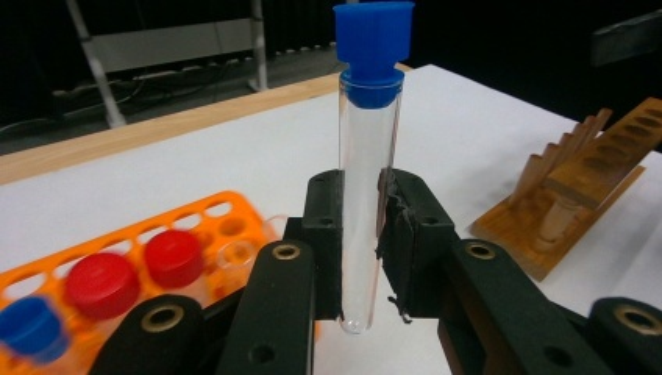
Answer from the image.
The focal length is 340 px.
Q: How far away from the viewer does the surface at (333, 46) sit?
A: 262.0 centimeters
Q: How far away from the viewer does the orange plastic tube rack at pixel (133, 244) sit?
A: 21.3 centimeters
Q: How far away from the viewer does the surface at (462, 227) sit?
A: 31.1 centimeters
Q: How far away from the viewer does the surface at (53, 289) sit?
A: 18.7 centimeters
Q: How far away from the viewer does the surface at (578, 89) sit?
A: 84.9 centimeters
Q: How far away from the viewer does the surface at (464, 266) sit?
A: 6.6 centimeters
